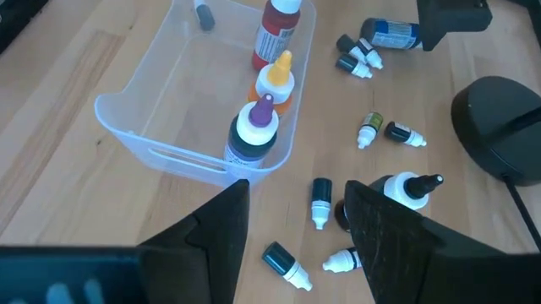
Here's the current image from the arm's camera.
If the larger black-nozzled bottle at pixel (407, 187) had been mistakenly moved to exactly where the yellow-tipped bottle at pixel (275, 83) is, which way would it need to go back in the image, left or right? Right
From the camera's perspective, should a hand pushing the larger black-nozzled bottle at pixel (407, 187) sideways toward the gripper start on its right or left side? Right
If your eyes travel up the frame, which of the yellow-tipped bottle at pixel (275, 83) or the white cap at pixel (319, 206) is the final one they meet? The yellow-tipped bottle
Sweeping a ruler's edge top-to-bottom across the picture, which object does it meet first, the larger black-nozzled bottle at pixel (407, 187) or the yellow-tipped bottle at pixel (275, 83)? The yellow-tipped bottle
